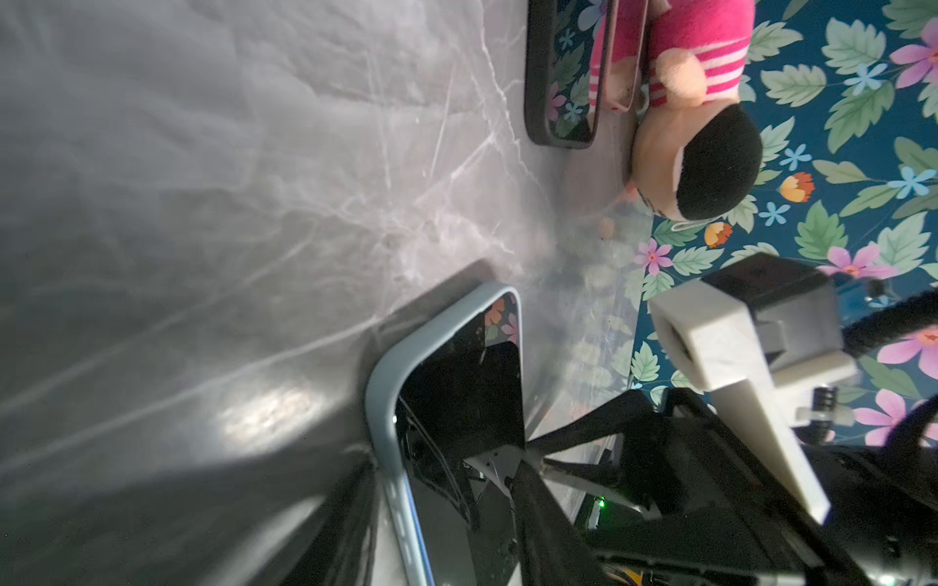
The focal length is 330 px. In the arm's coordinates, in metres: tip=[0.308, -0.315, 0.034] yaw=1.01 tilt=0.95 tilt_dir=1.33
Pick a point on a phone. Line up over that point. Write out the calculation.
Phone: at (444, 411)
Spot straight below the gripper: (430, 474)
Gap right in the picture ≈ 0.008 m
Gap up in the picture ≈ 0.016 m
Picture right, in the arm's axes = (cos(yaw), sin(yaw)) = (cos(1.01), sin(1.01)) = (0.532, 0.847)
Picture up, in the arm's axes = (-sin(yaw), cos(yaw)) = (-0.847, 0.532)
Move = gap right · picture right + gap up · picture up = 0.008 · (0.532, 0.847) + 0.016 · (-0.847, 0.532) = (-0.009, 0.015) m
Goal = tip + move = (0.308, -0.315) + (-0.009, 0.015) = (0.299, -0.300) m
Length of the move = √((-0.009)² + 0.015²) = 0.017 m
Already lined up (within 0.02 m)? 0.017 < 0.02, so yes
